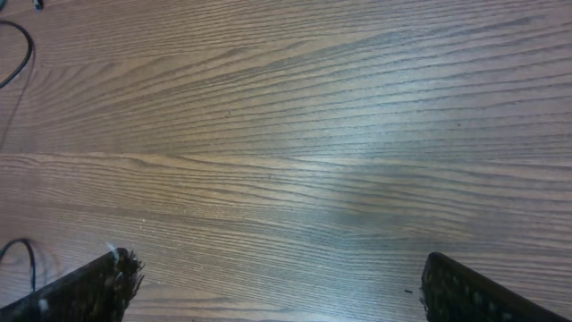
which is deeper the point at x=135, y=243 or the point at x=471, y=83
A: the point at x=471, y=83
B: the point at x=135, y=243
B
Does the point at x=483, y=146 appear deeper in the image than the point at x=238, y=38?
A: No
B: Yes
A
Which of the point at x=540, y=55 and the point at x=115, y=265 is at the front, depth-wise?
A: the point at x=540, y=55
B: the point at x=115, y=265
B
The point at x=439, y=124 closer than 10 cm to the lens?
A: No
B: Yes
A
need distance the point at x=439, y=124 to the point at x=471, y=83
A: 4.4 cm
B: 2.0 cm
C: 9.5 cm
A
